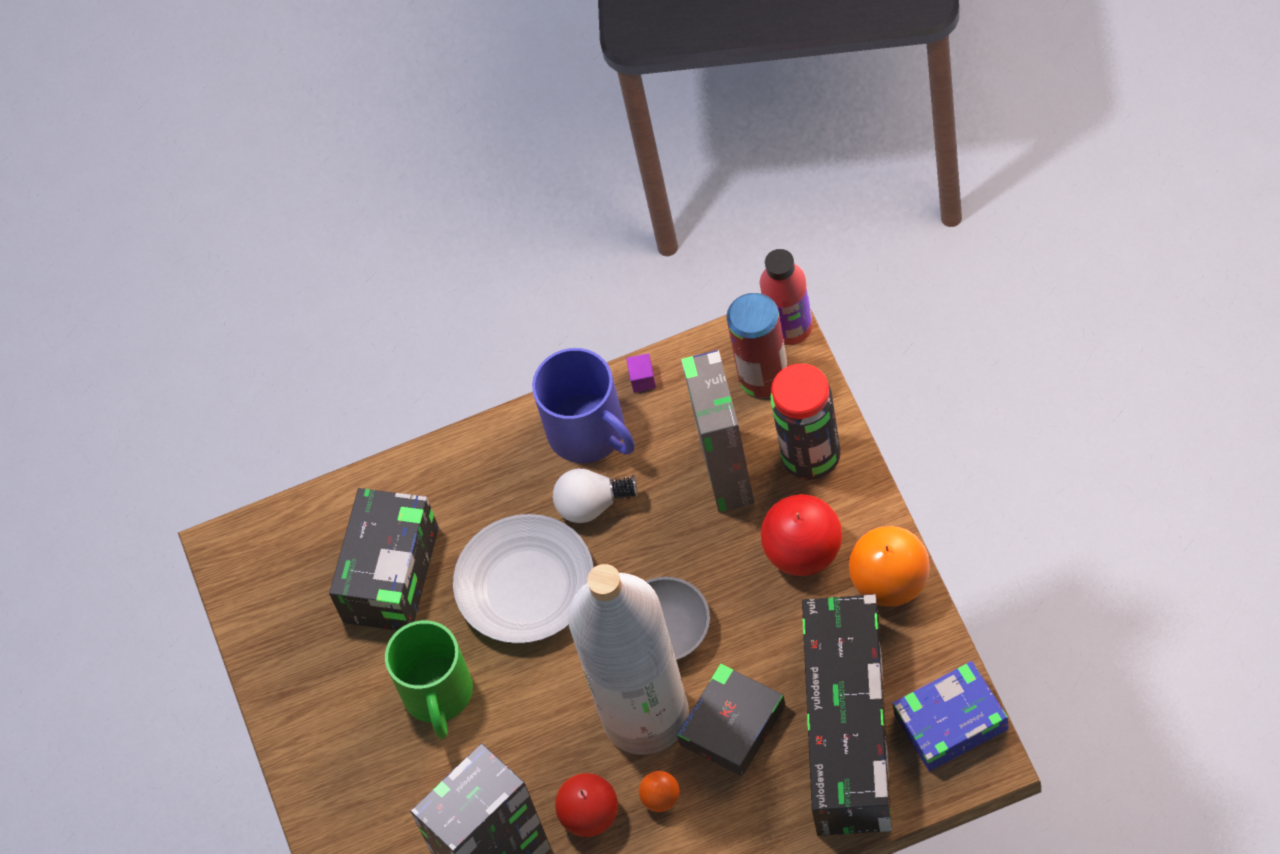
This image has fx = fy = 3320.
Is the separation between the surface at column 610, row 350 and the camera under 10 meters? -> yes
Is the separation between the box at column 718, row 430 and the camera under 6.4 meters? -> yes
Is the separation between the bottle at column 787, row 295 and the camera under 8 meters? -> yes
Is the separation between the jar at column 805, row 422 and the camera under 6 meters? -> yes
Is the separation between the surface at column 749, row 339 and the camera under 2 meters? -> no
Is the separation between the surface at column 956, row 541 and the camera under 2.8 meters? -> no
